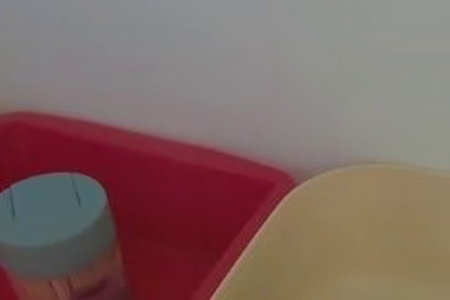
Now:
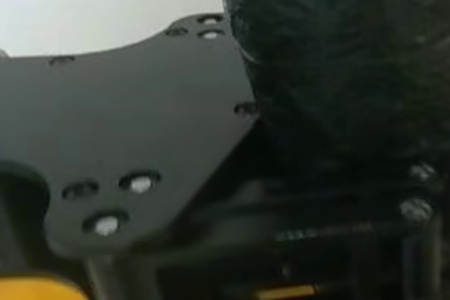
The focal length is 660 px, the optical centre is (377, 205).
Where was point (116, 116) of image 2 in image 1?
out of view
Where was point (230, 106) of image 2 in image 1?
out of view
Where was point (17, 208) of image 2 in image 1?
out of view
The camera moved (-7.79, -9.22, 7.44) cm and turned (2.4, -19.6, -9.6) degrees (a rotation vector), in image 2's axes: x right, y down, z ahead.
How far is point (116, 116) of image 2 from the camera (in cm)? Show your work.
In image 1: out of view, so can't triangulate
Estimated depth ≈ 13.3 cm
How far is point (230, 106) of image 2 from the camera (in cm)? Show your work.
In image 1: out of view, so can't triangulate
Estimated depth ≈ 13.5 cm
